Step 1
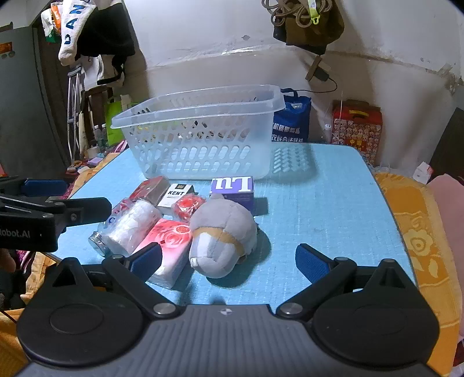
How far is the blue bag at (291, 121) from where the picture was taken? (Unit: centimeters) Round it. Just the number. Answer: 88
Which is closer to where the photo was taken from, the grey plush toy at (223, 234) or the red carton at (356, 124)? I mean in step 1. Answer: grey plush toy
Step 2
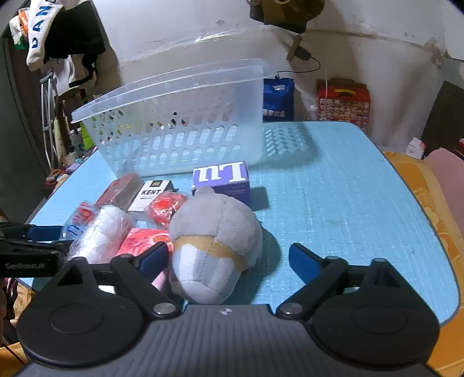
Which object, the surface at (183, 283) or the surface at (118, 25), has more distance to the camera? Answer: surface at (118, 25)
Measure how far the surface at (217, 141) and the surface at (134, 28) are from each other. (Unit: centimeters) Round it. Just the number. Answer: 109
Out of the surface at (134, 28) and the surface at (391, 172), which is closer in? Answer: surface at (391, 172)
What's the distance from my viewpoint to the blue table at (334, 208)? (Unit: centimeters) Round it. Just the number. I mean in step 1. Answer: 27
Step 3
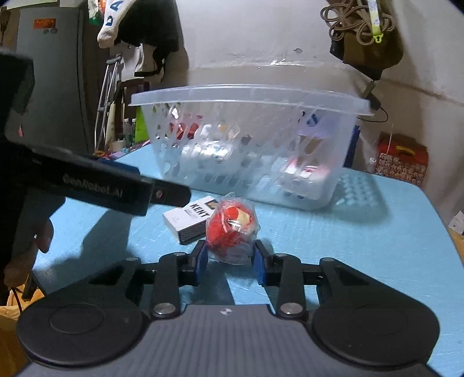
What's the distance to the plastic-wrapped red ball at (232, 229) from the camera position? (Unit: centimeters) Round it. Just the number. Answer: 13
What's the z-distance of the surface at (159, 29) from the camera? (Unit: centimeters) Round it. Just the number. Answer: 86
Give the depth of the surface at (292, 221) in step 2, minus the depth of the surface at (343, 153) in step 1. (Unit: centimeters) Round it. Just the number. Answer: -20
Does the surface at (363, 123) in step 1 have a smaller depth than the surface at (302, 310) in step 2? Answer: No.
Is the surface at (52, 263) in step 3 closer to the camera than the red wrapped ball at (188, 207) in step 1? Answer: Yes.
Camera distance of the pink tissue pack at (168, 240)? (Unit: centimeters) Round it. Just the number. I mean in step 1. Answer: 22
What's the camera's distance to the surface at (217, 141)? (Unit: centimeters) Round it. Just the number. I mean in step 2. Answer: 26
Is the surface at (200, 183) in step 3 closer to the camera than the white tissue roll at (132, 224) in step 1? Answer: No.
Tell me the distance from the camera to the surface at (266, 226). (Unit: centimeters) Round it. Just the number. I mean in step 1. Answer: 26
